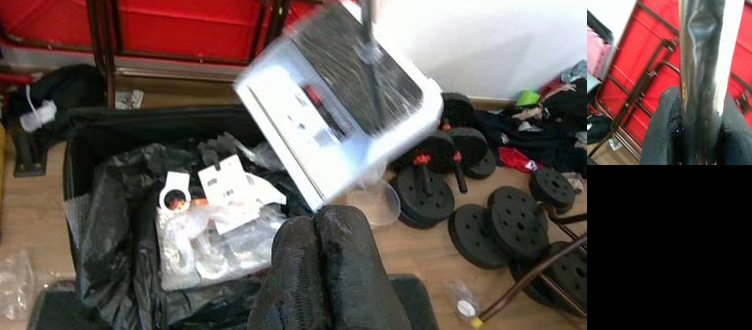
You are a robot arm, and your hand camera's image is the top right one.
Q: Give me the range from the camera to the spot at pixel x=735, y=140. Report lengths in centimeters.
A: About 5.5 centimetres from the camera.
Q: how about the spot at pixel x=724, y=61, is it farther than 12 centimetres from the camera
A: no
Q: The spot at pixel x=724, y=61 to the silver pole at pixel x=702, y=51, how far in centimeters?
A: Approximately 1.0 centimetres.
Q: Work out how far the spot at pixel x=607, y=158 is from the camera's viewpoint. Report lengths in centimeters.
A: It's roughly 96.3 centimetres from the lens.
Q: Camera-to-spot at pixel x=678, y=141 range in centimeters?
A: The camera is 6.2 centimetres from the spot at pixel x=678, y=141.
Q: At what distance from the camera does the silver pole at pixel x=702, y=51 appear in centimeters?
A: Close to 5.3 centimetres.
